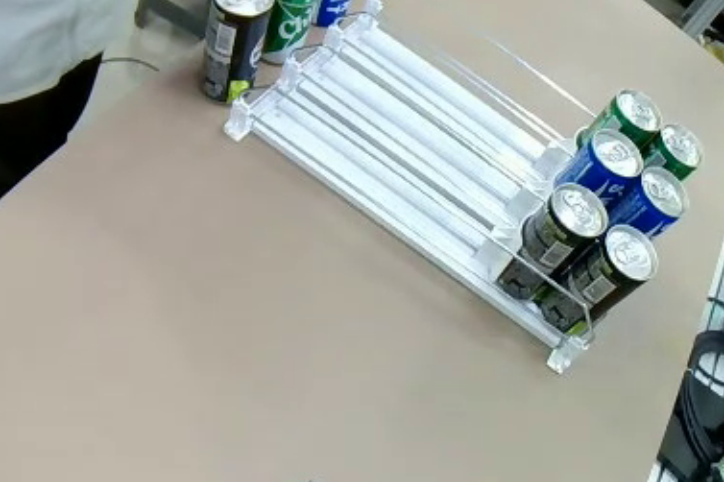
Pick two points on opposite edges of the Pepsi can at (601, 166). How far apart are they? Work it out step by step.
True size ≈ 5.4 cm
Opposite edges: (579, 150), (630, 187)
Apparent size = √((630 − 579)² + (187 − 150)²) = 63 px
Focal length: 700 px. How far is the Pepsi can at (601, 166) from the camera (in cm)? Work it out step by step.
Distance from the camera = focal length × true size ÷ apparent size = 700 × 5.4 ÷ 63 = 60.0 cm
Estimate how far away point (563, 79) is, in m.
0.836
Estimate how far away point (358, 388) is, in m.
0.538
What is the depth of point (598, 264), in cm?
55.4
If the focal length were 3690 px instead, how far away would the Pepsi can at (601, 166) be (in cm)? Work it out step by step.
Distance from the camera = focal length × true size ÷ apparent size = 3690 × 5.4 ÷ 63 = 316.3 cm
